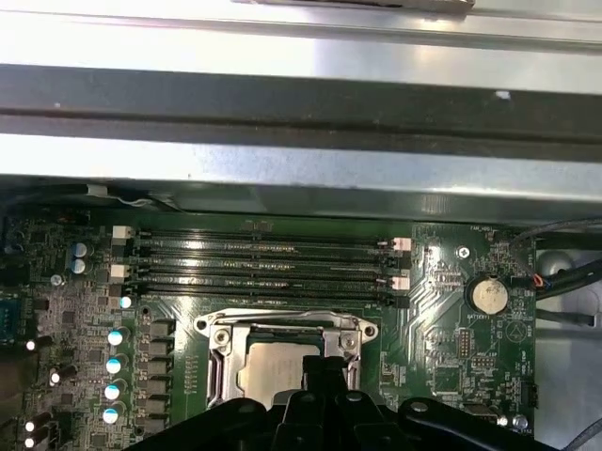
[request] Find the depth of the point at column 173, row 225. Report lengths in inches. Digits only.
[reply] 8
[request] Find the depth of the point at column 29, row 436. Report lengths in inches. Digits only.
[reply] 8
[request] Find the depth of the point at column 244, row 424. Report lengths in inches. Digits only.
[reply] 4
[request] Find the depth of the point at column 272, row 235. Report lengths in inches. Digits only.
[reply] 8
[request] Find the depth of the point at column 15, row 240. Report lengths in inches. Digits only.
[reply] 8
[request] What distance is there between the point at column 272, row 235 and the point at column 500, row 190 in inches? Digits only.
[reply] 6
